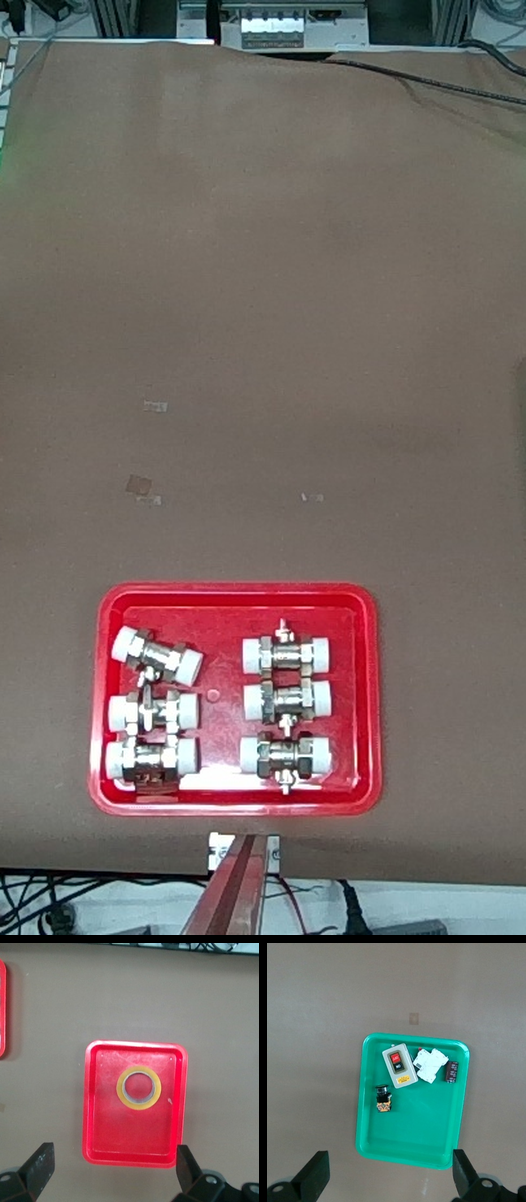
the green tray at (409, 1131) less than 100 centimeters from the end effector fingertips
yes
